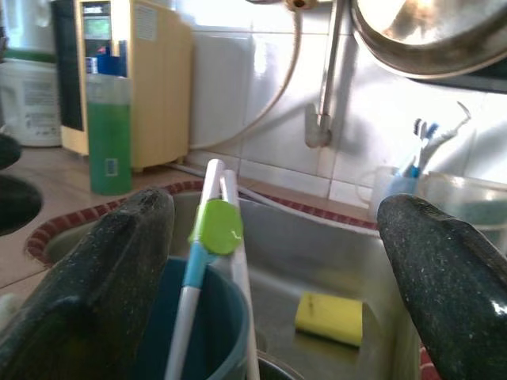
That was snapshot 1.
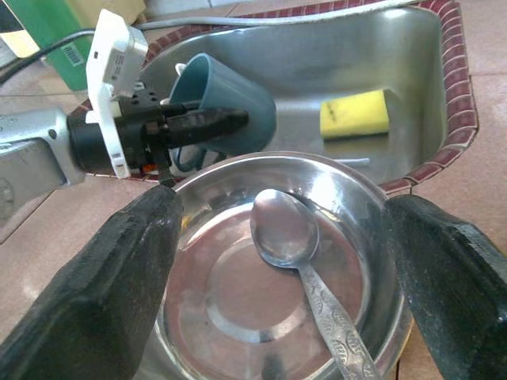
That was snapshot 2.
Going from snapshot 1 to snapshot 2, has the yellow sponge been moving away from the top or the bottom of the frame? The bottom.
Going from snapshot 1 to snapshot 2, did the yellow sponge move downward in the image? No.
